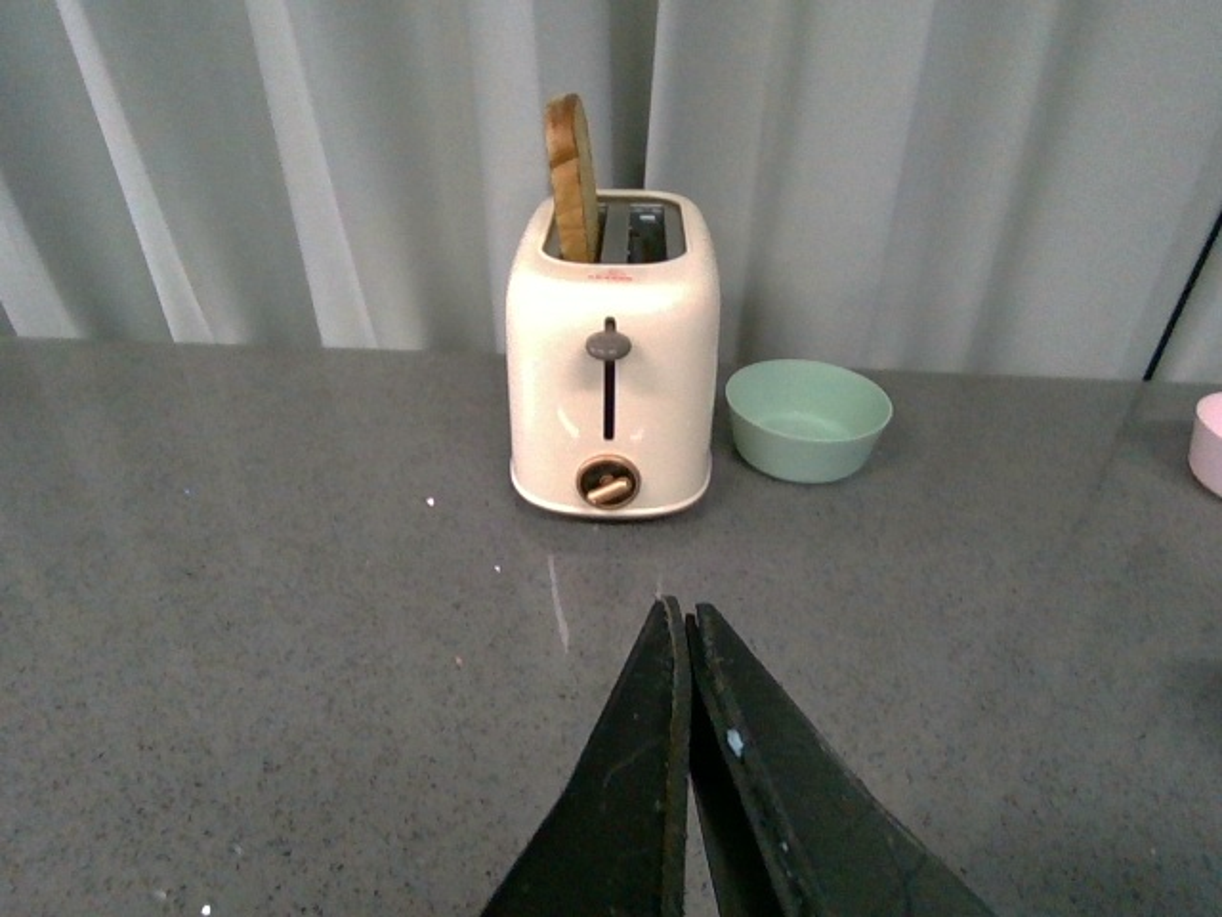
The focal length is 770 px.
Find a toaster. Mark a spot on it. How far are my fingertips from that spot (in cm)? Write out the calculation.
Where the fingertips would meet: pixel (677, 629), depth ≈ 10.2 cm
Toaster: pixel (613, 335), depth ≈ 40.5 cm
Ahead = object depth - fingertip depth = 40.5 - 10.2 = 30.3 cm
Right of the fingertips ≈ -0.7 cm
Down from the fingertips ≈ -9.2 cm
Straight-line distance = sqrt(ahead^2 + right^2 + down^2) = sqrt(30.3^2 + (-0.7)^2 + (-9.2)^2) = 31.7 cm
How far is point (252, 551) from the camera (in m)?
0.482
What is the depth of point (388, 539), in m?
0.493
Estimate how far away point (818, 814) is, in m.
0.063
